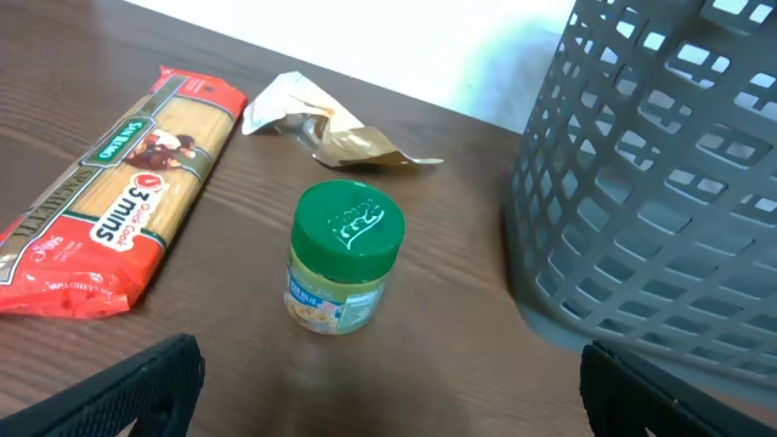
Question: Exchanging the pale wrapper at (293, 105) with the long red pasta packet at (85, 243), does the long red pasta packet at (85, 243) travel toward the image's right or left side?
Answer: right

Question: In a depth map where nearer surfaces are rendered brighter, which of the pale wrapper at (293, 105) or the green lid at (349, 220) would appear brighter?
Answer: the green lid

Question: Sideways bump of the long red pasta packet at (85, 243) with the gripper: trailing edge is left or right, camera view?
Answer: right

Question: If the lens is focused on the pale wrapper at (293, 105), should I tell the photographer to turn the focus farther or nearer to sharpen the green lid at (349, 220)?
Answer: nearer

